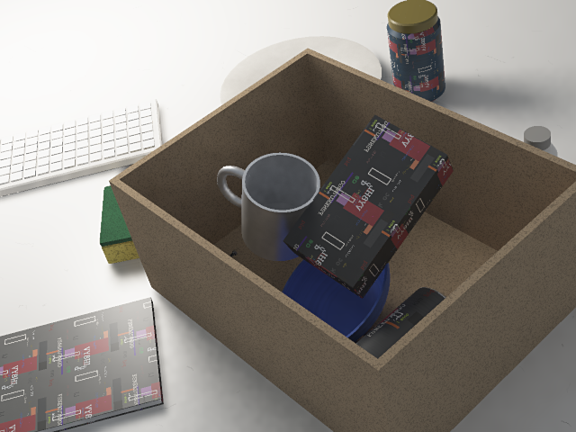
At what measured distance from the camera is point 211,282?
941mm

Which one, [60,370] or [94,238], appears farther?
[94,238]

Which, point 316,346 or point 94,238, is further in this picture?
point 94,238

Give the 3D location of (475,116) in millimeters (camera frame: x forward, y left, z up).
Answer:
(1250, -251, 133)

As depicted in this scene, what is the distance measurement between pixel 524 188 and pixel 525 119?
29.3 cm

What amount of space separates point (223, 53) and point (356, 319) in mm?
636

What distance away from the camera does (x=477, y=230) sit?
1.066 m

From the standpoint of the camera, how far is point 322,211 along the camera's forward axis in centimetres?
95.4

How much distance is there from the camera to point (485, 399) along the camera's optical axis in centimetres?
92.0

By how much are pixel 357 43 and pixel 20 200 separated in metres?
0.542

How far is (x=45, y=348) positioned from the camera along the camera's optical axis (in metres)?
1.061

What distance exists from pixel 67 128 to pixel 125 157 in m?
0.132

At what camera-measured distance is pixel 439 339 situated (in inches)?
31.76

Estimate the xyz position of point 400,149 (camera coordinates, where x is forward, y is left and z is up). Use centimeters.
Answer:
(95.1, -11.5, 6.7)

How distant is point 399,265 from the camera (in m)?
1.070

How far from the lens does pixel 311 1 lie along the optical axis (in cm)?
155.0

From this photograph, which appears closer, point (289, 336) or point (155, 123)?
point (289, 336)
